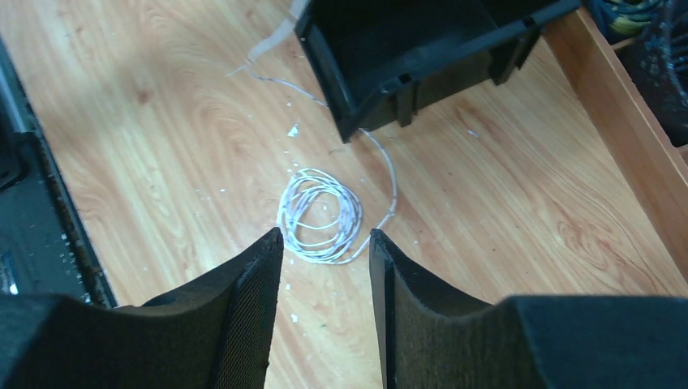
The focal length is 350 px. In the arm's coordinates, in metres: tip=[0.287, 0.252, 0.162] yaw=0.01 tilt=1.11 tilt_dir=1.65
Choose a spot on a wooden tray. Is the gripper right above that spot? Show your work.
Wooden tray: at (651, 161)
Going straight down, the gripper lands at: (359, 257)
Gap right in the image ≈ 0.210 m
Gap up in the image ≈ 0.063 m
Image right, in the arm's axes = (cos(yaw), sin(yaw)) = (cos(0.01), sin(0.01)) = (1.000, 0.010)
Image up, in the arm's axes = (-sin(yaw), cos(yaw)) = (-0.010, 1.000)
Move = gap right × image right + gap up × image up = 0.210 × (1.000, 0.010) + 0.063 × (-0.010, 1.000) = (0.209, 0.065) m
Target = tip + move = (0.287, 0.252) + (0.209, 0.065) = (0.496, 0.317) m
Length of the move = √(0.209² + 0.065²) = 0.219 m
Lined up (within 0.02 m)? 0.219 ≥ 0.02, so no
